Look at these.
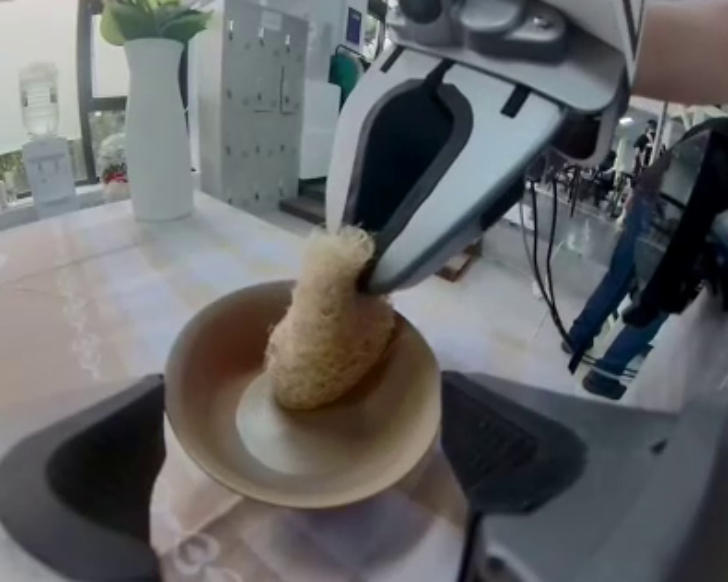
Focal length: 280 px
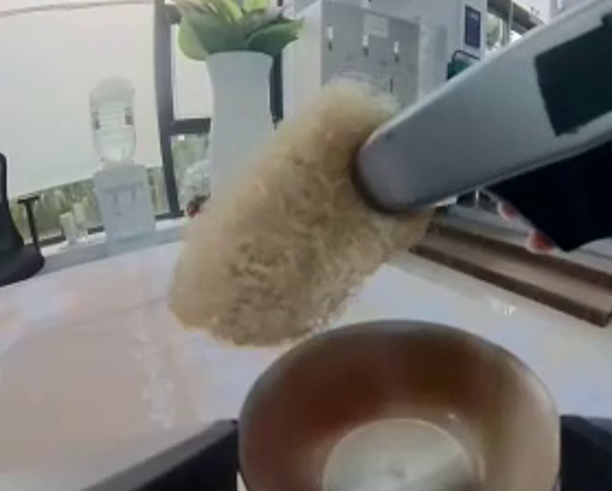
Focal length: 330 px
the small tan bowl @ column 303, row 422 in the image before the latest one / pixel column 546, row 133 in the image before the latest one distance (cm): 17.6
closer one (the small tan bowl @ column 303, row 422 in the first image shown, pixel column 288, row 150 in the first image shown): small tan bowl @ column 303, row 422 in the first image shown
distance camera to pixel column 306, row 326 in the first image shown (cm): 12.5
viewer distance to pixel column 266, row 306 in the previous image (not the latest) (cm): 14.7
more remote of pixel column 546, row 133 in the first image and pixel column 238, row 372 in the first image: pixel column 238, row 372 in the first image
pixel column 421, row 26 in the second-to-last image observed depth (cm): 9.7
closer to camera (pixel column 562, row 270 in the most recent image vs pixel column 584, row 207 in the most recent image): pixel column 584, row 207 in the most recent image
